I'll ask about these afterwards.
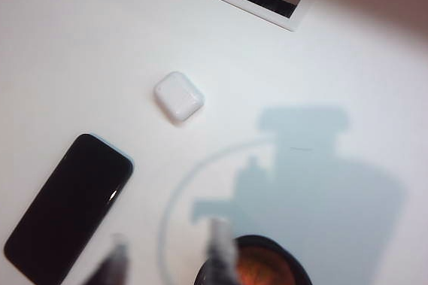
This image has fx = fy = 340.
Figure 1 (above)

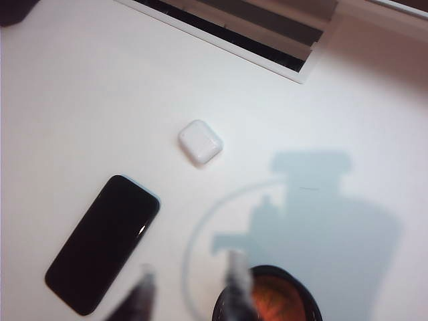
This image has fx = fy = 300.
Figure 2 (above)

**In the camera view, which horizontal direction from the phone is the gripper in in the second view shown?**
Right.

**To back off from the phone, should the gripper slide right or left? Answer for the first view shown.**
Right.

